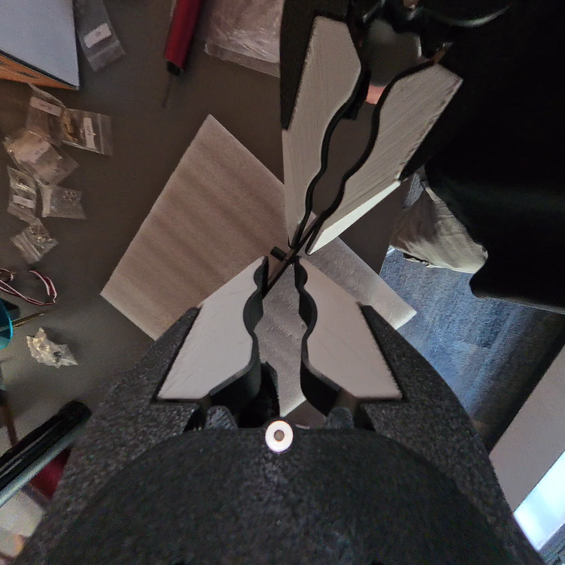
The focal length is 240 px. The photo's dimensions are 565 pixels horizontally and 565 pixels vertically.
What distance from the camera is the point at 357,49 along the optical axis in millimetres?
99

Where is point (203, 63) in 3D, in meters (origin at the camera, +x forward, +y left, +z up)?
(0.234, 0.078, 0.216)

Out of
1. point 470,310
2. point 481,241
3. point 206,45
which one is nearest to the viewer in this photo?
point 206,45

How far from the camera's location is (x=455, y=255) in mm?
468

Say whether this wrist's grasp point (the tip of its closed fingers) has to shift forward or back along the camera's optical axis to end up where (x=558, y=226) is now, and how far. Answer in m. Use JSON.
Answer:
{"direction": "forward", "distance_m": 0.085}

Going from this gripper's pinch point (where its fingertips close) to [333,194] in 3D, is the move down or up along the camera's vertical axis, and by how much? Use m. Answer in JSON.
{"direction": "up", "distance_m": 0.078}

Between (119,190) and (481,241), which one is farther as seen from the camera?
(481,241)

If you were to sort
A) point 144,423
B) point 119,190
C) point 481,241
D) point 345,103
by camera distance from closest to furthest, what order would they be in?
point 144,423 → point 345,103 → point 119,190 → point 481,241

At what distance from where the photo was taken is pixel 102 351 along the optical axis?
14.72 inches

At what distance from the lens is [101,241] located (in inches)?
12.39

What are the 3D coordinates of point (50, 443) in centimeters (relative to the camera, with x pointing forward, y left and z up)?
(36.4, 35.6, -24.6)

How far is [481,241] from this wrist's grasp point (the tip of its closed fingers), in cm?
37.2

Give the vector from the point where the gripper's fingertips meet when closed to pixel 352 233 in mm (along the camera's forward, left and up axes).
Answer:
(107, -77, 39)

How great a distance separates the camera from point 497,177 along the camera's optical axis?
26.2 cm

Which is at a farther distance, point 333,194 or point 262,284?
point 333,194

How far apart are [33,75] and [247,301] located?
33.9 centimetres

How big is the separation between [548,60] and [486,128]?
2.59 inches

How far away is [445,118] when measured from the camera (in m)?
0.101

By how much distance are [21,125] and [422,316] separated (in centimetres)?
159.0

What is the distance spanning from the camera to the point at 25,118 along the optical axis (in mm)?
281

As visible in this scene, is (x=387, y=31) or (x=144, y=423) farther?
(x=387, y=31)

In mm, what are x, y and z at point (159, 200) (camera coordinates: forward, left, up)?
(283, 147, 97)

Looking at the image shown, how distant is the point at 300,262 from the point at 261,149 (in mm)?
179

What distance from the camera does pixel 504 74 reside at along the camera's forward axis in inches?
3.56

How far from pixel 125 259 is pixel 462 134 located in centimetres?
44.1

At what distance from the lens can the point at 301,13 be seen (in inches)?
3.76

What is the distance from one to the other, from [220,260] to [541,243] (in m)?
0.366
